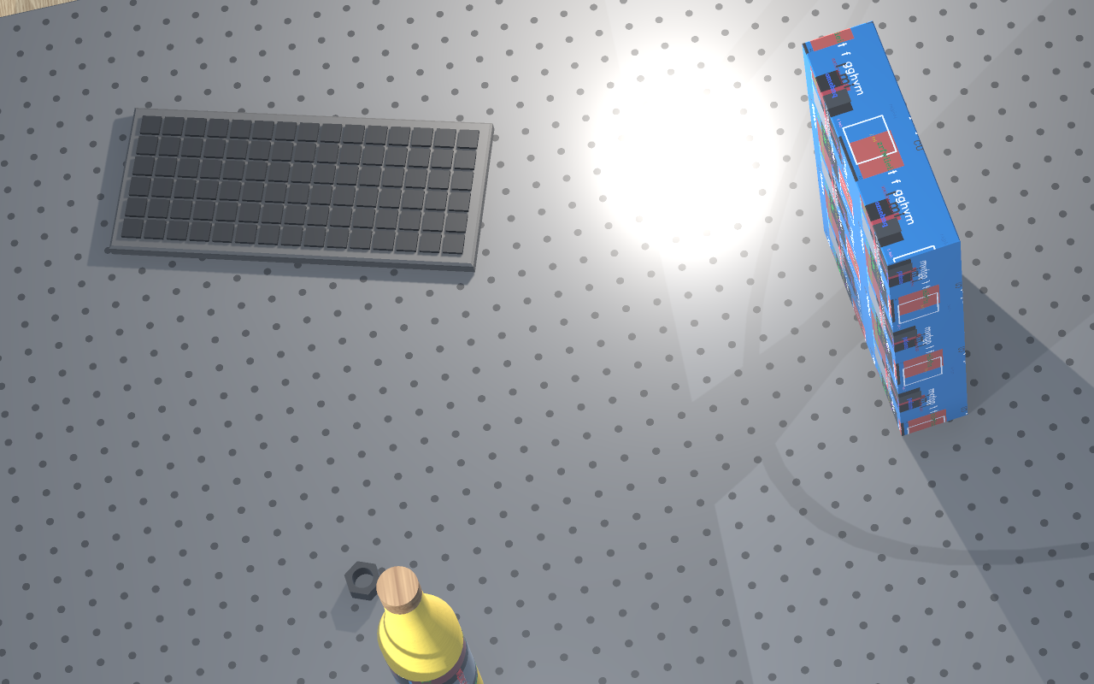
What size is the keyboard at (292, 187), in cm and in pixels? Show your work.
Actual span ≈ 30.3 cm
Edges: (121, 179), (485, 197)
Span in pixels = √((485 - 121)² + (197 - 179)²) = 364 px
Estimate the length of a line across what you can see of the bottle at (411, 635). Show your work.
Actual span ≈ 5.9 cm
Edges: (380, 649), (456, 617)
Span in pixels = √((456 - 380)² + (649 - 617)²) = 82 px
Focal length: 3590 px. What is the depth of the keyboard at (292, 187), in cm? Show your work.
Depth = focal length · actual span / span in pixels = 3590 · 30.3 / 364 = 298.8 cm
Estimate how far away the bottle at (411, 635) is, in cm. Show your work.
Depth = focal length · actual span / span in pixels = 3590 · 5.9 / 82 = 258.3 cm
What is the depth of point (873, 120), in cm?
255.0
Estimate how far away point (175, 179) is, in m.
2.93
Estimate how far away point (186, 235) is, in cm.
290.8
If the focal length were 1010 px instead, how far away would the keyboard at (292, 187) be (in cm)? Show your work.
Depth = focal length · actual span / span in pixels = 1010 · 30.3 / 364 = 84.1 cm
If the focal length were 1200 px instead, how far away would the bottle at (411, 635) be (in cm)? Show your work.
Depth = focal length · actual span / span in pixels = 1200 · 5.9 / 82 = 86.3 cm
